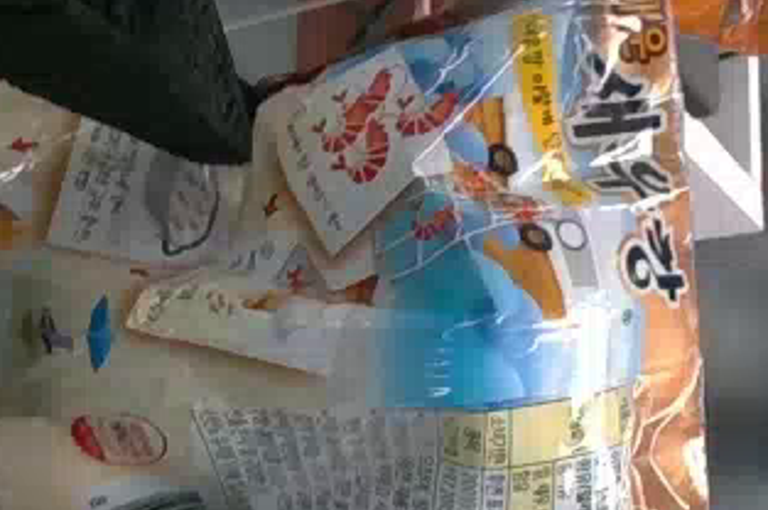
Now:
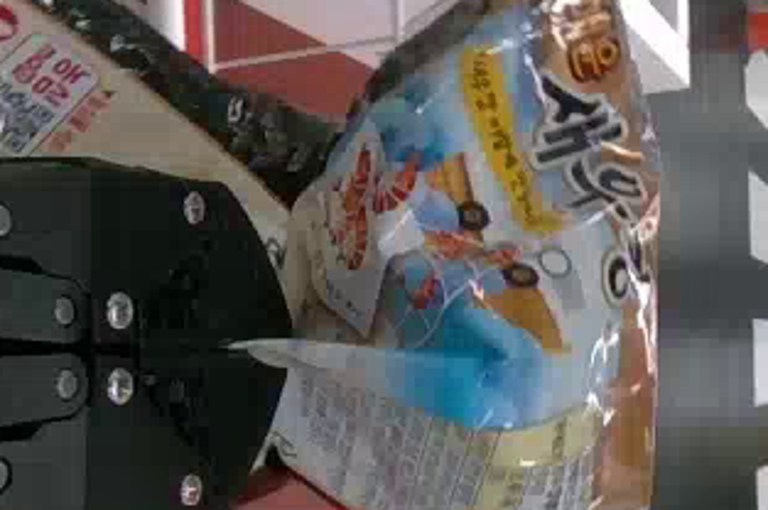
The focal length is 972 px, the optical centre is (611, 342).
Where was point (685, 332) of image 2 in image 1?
[759, 478]
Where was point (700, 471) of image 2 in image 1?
out of view
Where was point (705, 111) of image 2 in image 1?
out of view
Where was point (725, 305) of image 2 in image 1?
out of view
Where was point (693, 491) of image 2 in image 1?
out of view
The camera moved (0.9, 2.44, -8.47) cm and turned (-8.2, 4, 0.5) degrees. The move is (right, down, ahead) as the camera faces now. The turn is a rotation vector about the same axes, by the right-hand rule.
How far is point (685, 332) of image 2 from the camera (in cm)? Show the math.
Same point in image 1: (759, 478)
Lens distortion: small
Without the rotation = (759, 478) rotated by (8.2, -4, -0.5) degrees = (690, 336)
Shift in x = 690 - 685 = 5 px, too small to triangulate
Estimated depth ≈ 445.7 cm
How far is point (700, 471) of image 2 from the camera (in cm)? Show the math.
Same point in image 1: out of view, so can't triangulate
Estimated depth ≈ 458.9 cm
